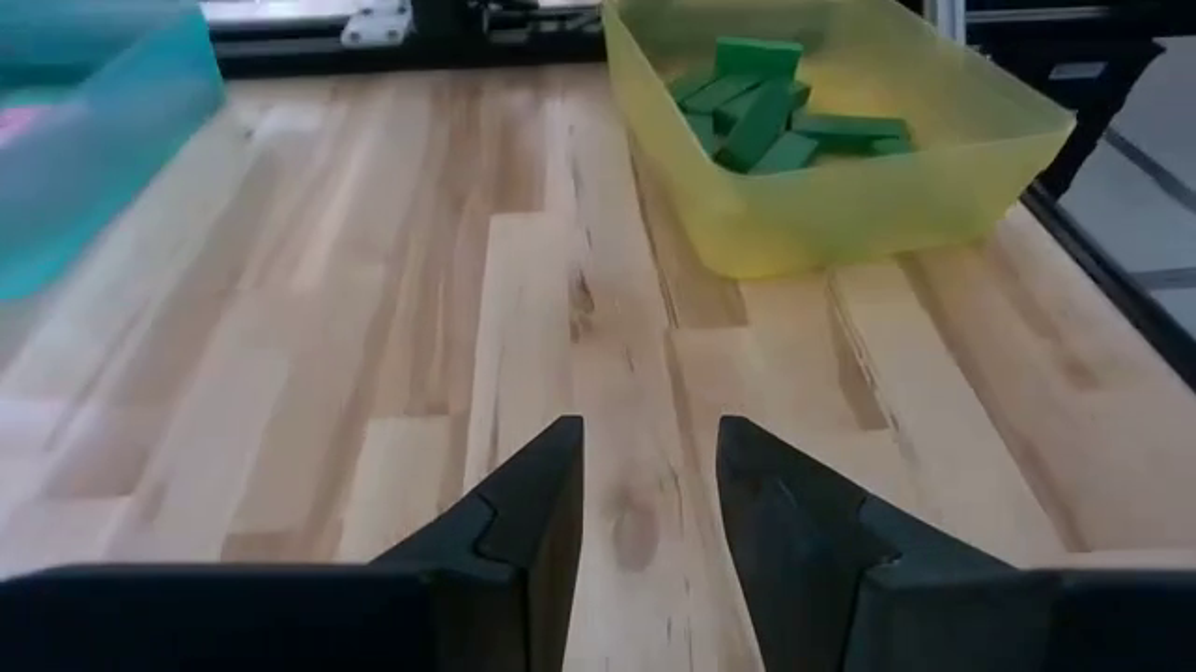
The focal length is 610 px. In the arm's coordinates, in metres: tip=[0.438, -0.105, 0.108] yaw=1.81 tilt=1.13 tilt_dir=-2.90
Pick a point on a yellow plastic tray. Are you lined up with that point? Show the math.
Yellow plastic tray: at (860, 202)
Going straight down, the gripper lands at: (643, 660)
Gap right in the picture ≈ 0.119 m
Gap up in the picture ≈ 0.201 m
Picture right, in the arm's axes = (cos(yaw), sin(yaw)) = (cos(1.81), sin(1.81)) = (-0.237, 0.972)
Picture up, in the arm's axes = (-sin(yaw), cos(yaw)) = (-0.972, -0.237)
Move = gap right · picture right + gap up · picture up = 0.119 · (-0.237, 0.972) + 0.201 · (-0.972, -0.237) = (-0.224, 0.068) m
Goal = tip + move = (0.438, -0.105) + (-0.224, 0.068) = (0.214, -0.037) m
Length of the move = √((-0.224)² + 0.068²) = 0.234 m
Lined up (within 0.02 m)? 0.234 ≥ 0.02, so no
